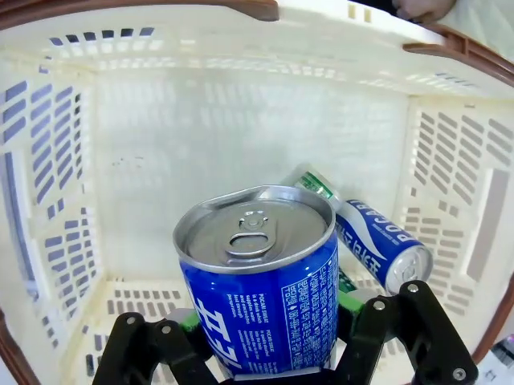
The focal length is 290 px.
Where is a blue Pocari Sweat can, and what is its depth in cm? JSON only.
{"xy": [258, 246], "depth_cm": 8.6}
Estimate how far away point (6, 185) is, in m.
0.133
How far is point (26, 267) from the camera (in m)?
0.150
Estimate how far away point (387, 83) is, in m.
0.253
